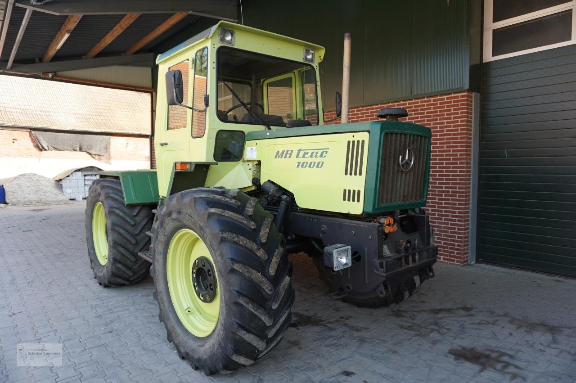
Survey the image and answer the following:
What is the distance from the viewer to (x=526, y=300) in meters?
4.58

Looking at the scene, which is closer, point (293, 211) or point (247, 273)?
point (247, 273)

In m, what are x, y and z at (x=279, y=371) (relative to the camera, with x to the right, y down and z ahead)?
(-0.07, 1.33, 2.99)

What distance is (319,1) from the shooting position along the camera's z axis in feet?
26.3

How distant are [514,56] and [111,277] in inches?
242

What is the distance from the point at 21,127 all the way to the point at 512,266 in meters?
18.7

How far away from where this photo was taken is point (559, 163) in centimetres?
544

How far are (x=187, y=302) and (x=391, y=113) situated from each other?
2.24 metres

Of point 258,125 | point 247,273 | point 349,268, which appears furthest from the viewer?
point 258,125

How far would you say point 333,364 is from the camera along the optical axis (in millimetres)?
3090

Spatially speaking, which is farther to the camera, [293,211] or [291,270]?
[293,211]

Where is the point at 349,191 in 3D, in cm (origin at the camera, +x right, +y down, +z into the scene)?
(47, 0, 310)

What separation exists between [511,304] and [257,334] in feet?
10.7

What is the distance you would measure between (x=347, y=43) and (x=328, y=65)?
14.8 feet

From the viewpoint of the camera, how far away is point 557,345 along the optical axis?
3.44 meters

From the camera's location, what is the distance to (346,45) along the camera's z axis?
3604 mm

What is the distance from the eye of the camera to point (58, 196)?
1570cm

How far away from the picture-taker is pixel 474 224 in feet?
20.5

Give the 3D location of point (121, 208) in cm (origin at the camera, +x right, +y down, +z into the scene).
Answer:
(-191, 20, 461)

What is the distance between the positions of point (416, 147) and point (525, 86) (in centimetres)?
341

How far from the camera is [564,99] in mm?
5336

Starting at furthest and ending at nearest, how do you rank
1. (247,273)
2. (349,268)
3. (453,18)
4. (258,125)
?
(453,18) > (258,125) > (349,268) > (247,273)

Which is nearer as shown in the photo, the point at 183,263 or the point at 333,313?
the point at 183,263
